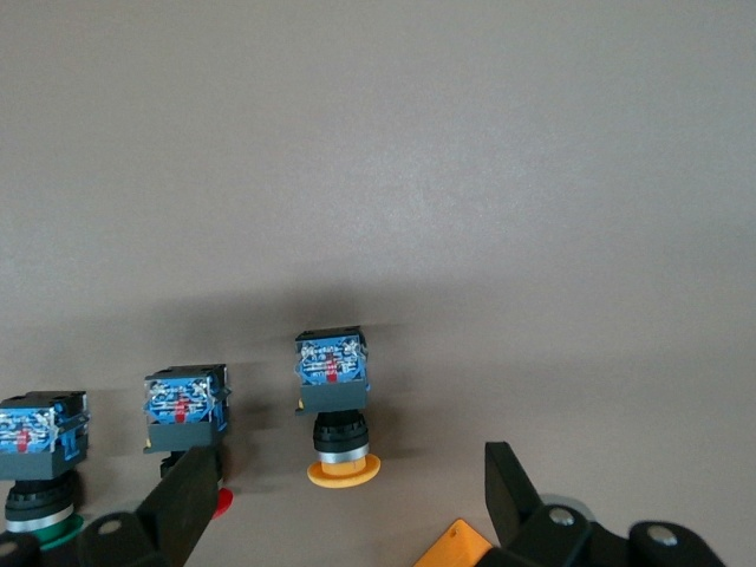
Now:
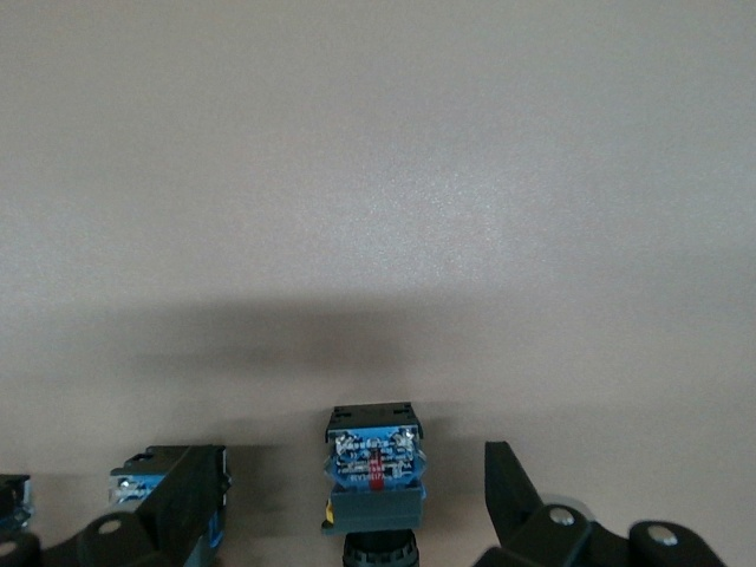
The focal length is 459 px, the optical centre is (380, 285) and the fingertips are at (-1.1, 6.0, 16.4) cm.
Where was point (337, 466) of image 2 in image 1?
[303, 366]
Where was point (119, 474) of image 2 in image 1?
[151, 379]
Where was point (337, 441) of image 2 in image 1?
[302, 348]
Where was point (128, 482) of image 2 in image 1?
[157, 384]
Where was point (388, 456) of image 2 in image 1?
[339, 358]
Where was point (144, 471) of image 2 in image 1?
[168, 377]
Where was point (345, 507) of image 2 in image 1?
[311, 396]
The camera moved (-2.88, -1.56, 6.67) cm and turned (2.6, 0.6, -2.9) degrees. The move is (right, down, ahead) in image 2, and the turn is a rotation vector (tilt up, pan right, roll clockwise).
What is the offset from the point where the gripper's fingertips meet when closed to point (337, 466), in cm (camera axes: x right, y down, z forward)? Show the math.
In image 1: (303, 366)
Lens distortion: small
Without the rotation = (303, 366) rotated by (-2.6, -0.6, 2.9) degrees = (293, 384)
Shift in y = 384 - 466 = -82 px
Pixels from centre = 384 - 285 = 99 px
Depth = (focal length * move down - pixels from centre * move ahead) / shift = (459 * (-1.56) - 99 * 6.67) / (-82) = (-716.04 - 660.33) / (-82) = -1376.37 / (-82) = 16.8 cm
Right of the camera = (x - centre x) * depth / focal length = (337 - 380) * 16.8 / 459 = -1.6 cm
Down from the camera = (y - centre y) * depth / focal length = (466 - 285) * 16.8 / 459 = 6.6 cm
From the fingertips = (right, down, depth) - fingertips = (-1.6, 6.6, 16.8) - (-1.1, 6.0, 16.4) = (-0.5, 0.6, 0.4) cm
Between the fingers? yes
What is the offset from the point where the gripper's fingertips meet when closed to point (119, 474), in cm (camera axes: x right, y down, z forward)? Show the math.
In image 1: (151, 379)
Lens distortion: small
Without the rotation = (151, 379) rotated by (-2.6, -0.6, 2.9) degrees = (138, 389)
Shift in y = 389 - 474 = -85 px
Pixels from centre = 389 - 285 = 104 px
Depth = (focal length * move down - pixels from centre * move ahead) / shift = (459 * (-1.56) - 104 * 6.67) / (-85) = (-716.04 - 693.68) / (-85) = -1409.72 / (-85) = 16.6 cm
Right of the camera: about -9.6 cm
Down from the camera: about 6.9 cm
From the fingertips = (right, down, depth) - fingertips = (-9.6, 6.9, 16.6) - (-1.1, 6.0, 16.4) = (-8.5, 0.9, 0.2) cm
Between the fingers? no
